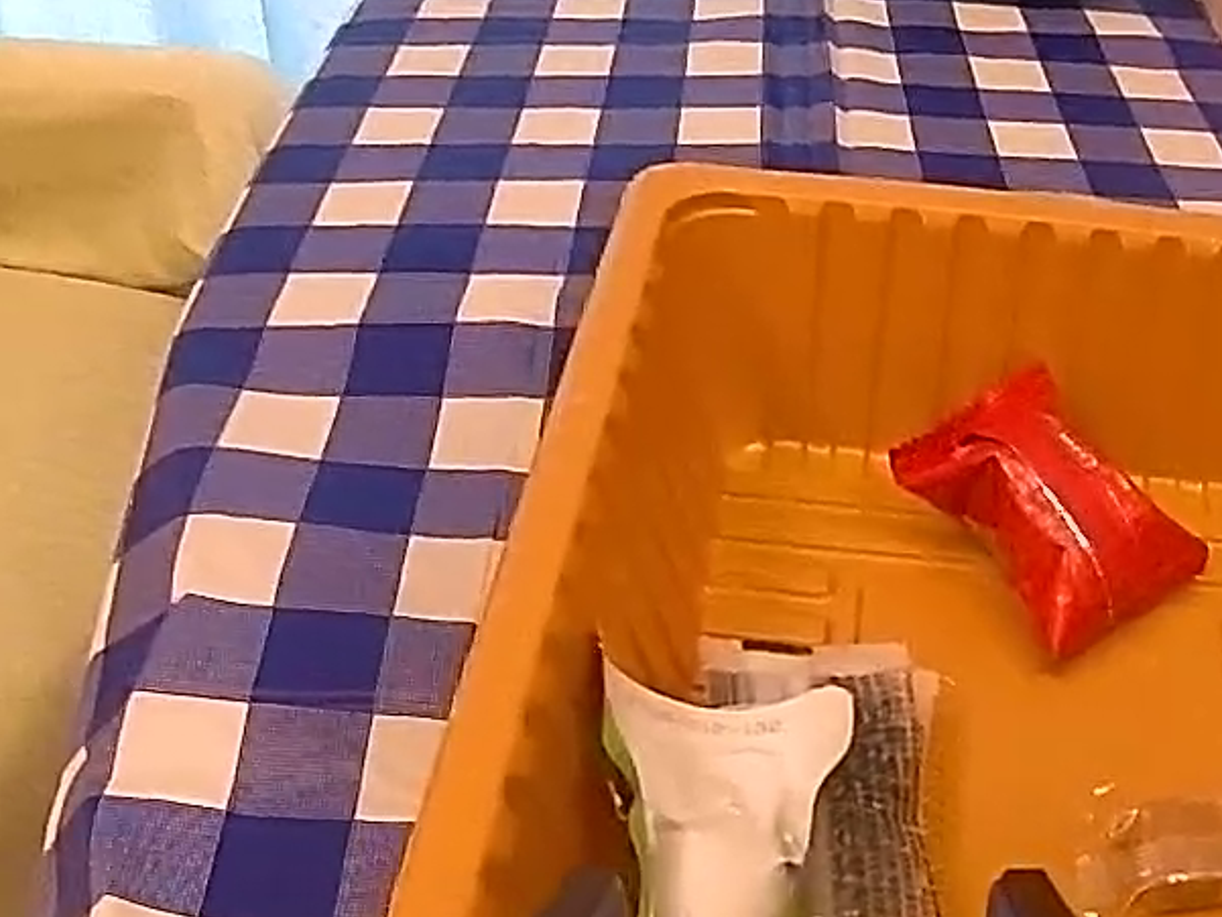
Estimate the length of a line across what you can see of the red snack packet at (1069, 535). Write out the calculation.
Actual size ≈ 6.2 cm
Endpoints: (959, 409), (1137, 612)
Apparent size = √((1137 - 959)² + (612 - 409)²) = 270 px
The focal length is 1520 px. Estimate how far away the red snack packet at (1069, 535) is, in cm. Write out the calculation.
Depth = focal length × actual size / apparent size = 1520 × 6.2 / 270 = 34.9 cm
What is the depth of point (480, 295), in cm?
42.2
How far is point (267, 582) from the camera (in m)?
0.335
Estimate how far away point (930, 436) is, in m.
0.347
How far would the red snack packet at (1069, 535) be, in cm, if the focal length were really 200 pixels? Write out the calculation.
Depth = focal length × actual size / apparent size = 200 × 6.2 / 270 = 4.6 cm
